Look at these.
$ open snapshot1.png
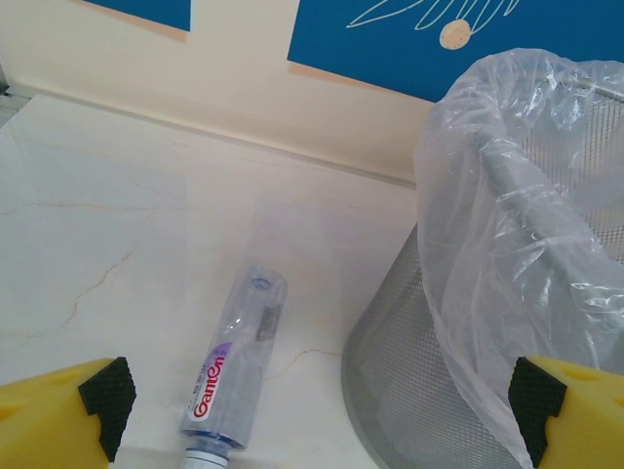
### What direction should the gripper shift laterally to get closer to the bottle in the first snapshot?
left

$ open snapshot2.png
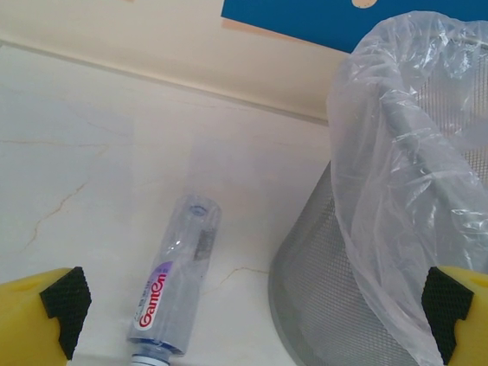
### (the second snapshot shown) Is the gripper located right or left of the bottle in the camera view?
right

